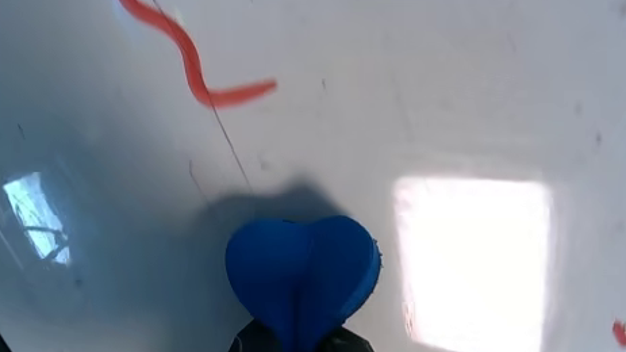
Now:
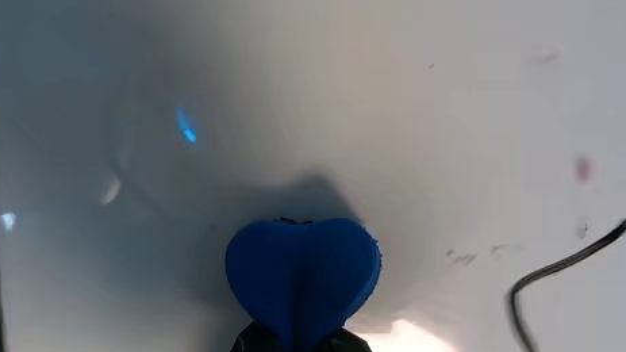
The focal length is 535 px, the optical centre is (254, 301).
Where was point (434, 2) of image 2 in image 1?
out of view
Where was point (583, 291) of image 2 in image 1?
out of view
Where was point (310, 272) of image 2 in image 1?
moved
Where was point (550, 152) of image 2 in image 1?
out of view
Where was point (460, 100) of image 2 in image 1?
out of view
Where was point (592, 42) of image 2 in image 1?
out of view
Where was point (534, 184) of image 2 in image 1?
out of view
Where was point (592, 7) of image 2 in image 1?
out of view
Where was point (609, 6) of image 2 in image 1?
out of view
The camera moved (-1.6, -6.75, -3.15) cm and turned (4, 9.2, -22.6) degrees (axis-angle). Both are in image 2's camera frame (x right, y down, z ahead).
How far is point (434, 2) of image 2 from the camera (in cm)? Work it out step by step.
Match in image 1: out of view, so can't triangulate
Depth by eye ≈ 10.6 cm
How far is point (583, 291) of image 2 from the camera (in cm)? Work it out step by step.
Match in image 1: out of view, so can't triangulate
Depth by eye ≈ 12.9 cm
